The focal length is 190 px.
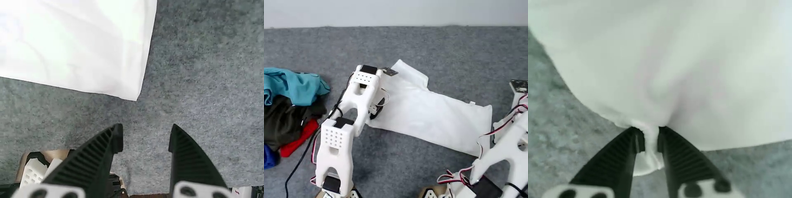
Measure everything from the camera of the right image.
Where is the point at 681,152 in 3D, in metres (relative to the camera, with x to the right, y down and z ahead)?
(0.013, 0.028, 0.096)

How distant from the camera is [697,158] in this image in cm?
9.1

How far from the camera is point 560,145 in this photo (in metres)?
0.134

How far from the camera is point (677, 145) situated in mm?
102

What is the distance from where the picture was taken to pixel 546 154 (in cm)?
13.7

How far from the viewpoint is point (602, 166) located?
0.087 metres

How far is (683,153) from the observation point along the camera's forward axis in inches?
3.78

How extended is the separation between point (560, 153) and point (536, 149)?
1.6 cm

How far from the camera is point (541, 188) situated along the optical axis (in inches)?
6.09

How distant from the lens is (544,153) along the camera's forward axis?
136 millimetres

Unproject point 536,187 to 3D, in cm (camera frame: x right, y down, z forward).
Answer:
(-9.9, 7.4, 15.4)

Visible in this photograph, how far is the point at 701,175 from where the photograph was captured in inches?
3.23

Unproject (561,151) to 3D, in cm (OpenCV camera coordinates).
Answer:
(-6.9, 3.9, 13.7)
